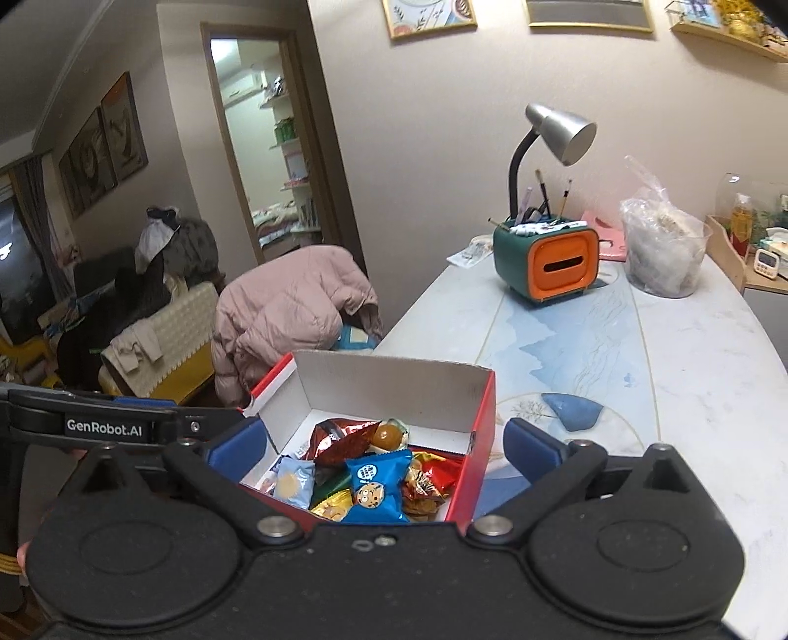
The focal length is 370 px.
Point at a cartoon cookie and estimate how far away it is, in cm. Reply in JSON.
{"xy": [370, 494], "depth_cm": 29.4}
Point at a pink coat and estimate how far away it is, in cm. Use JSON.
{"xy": [285, 305], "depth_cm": 106.9}
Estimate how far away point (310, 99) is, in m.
2.35
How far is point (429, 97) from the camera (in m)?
0.99
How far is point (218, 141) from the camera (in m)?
1.76
